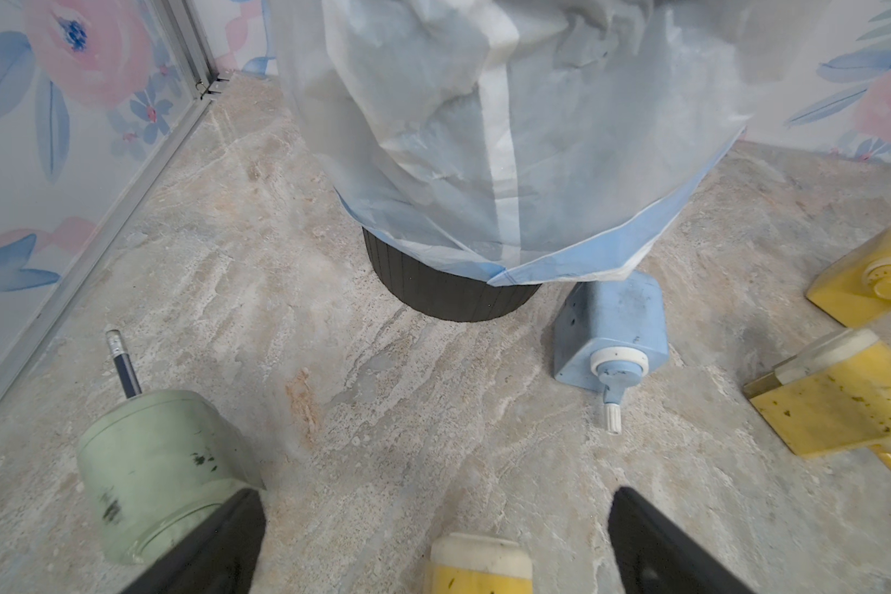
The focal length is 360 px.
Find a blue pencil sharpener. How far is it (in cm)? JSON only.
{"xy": [609, 325], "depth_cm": 24.0}
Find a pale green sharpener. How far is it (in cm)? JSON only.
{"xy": [165, 459], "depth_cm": 16.9}
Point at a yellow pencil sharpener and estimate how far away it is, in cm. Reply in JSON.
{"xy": [865, 281], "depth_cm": 31.8}
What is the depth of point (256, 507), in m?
0.089
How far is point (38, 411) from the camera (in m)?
0.253
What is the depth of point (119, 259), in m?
0.321
